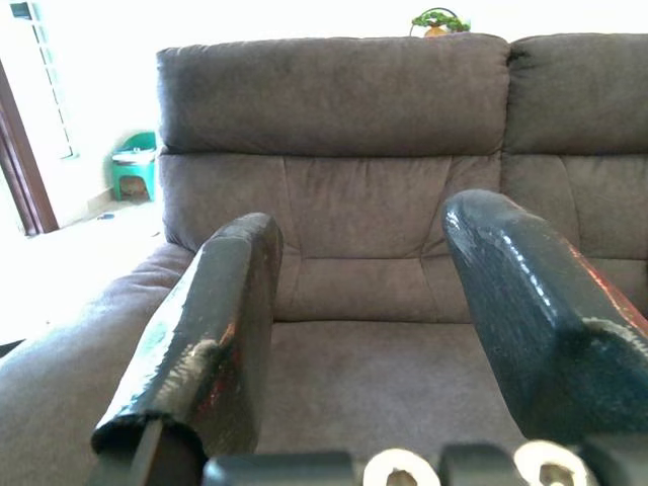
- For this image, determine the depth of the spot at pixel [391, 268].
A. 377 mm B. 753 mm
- B.
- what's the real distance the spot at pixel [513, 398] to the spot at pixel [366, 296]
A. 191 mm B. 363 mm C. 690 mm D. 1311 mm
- C.
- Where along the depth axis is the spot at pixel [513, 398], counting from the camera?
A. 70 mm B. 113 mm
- A.
